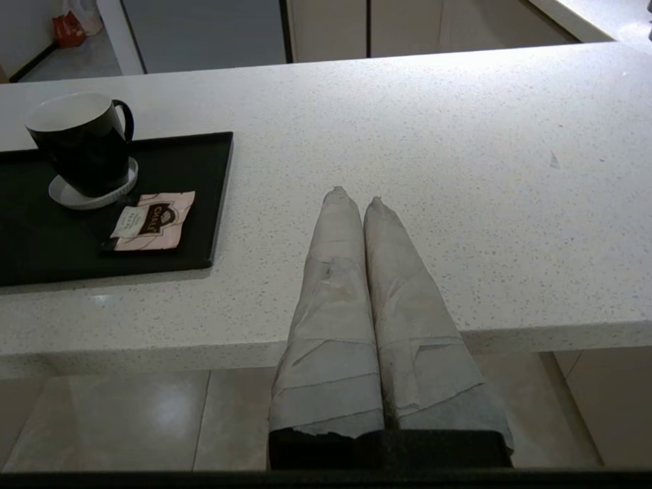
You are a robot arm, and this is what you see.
(1) In terms of distance to the camera, which is greater: the spot at (216, 383) or the spot at (630, 441)?
Options: the spot at (630, 441) | the spot at (216, 383)
Solution: the spot at (216, 383)
(2) Judge whether the spot at (240, 113) lies more than 1 meter away from the camera.
Options: No | Yes
Solution: No
(3) In terms of depth, which comes first from the camera: the spot at (587, 248) or the spot at (445, 39)?
Options: the spot at (445, 39) | the spot at (587, 248)
Solution: the spot at (587, 248)
(4) Work out whether the spot at (38, 40) or the spot at (122, 23) is the more distant one.
Options: the spot at (38, 40) | the spot at (122, 23)
Solution: the spot at (38, 40)
